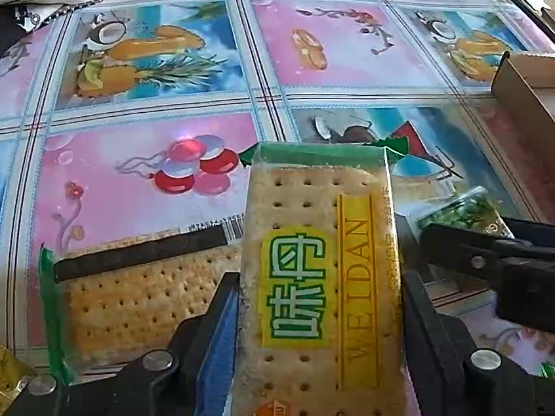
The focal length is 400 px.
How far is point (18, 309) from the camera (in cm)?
13.6
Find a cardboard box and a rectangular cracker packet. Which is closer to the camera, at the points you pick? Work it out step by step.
Cardboard box: pixel (547, 77), depth ≈ 32.3 cm
Rectangular cracker packet: pixel (317, 346), depth ≈ 10.0 cm
Depths: 10.0 < 32.3
Closer: rectangular cracker packet
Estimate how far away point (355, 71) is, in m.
0.288
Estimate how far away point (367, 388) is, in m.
0.094
